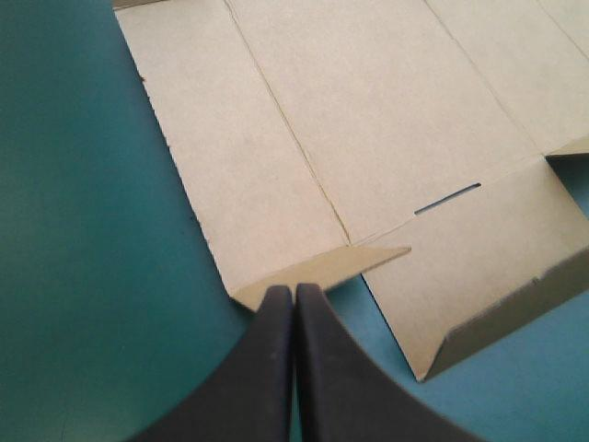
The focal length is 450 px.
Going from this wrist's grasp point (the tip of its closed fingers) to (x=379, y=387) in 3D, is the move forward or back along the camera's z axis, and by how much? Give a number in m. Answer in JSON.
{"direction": "back", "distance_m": 0.048}

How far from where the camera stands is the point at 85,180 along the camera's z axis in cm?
36.4

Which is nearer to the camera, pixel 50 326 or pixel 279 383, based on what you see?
pixel 279 383

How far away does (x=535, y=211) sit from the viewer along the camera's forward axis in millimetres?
356

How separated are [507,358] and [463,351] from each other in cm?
3.0

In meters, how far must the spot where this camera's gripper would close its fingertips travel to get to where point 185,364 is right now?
0.225

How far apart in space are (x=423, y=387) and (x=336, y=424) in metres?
0.281

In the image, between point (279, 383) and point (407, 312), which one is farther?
point (407, 312)

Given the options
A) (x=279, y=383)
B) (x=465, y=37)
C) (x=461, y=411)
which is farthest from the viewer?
(x=465, y=37)

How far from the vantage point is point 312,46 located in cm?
41.3

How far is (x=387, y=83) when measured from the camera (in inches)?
15.71

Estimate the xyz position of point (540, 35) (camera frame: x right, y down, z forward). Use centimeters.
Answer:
(22.7, -14.8, 41.8)

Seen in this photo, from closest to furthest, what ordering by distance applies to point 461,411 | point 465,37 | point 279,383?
point 279,383 < point 461,411 < point 465,37

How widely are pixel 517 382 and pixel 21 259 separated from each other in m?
0.363

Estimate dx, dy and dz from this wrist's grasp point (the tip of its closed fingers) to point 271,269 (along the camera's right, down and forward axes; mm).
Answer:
(-16, 21, 217)

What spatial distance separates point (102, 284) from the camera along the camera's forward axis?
0.335 metres

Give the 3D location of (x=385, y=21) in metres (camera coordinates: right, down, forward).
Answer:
(0.087, -0.163, 0.423)

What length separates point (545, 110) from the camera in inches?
15.31

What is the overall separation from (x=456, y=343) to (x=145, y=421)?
0.217 meters

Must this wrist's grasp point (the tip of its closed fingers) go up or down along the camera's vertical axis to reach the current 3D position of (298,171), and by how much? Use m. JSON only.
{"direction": "up", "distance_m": 0.053}

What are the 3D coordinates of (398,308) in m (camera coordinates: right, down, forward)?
(0.078, 0.080, 0.328)

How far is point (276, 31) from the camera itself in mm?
418

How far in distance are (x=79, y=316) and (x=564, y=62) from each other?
0.450 m

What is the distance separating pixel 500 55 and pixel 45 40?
408mm

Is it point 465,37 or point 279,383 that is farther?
point 465,37

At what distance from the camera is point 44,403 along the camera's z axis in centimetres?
30.7

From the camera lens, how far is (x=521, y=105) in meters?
0.391
